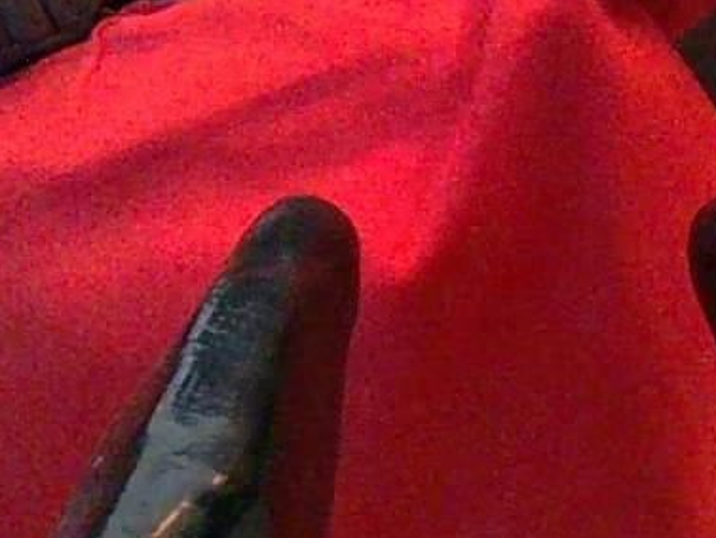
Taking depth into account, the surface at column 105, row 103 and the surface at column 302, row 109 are 55 mm apart.
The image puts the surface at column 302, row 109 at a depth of 161 mm.
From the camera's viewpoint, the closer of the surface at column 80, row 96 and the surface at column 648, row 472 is the surface at column 648, row 472.
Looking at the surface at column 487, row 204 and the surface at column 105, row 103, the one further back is the surface at column 105, row 103.
